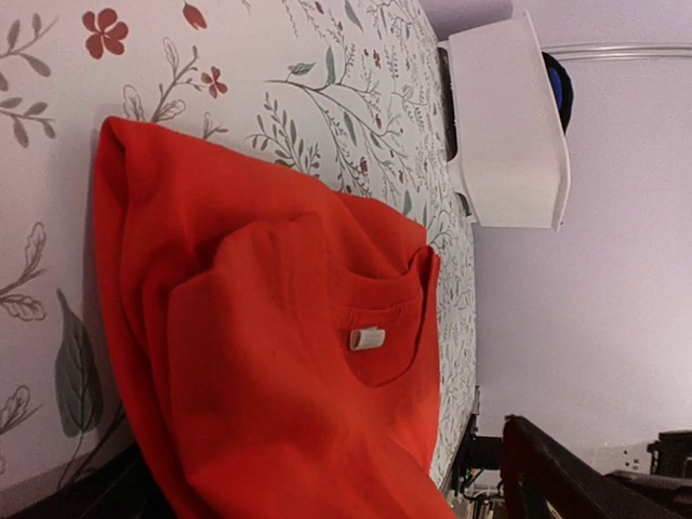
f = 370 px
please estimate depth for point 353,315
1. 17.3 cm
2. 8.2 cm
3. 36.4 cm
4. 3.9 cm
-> 1
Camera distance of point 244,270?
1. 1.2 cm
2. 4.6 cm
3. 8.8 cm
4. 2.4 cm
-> 3
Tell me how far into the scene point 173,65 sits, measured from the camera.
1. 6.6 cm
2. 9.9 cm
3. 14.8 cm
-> 2
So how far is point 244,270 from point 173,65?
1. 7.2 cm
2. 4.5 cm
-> 1
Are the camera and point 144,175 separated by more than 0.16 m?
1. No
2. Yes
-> 1
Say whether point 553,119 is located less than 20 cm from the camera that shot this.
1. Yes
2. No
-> 2
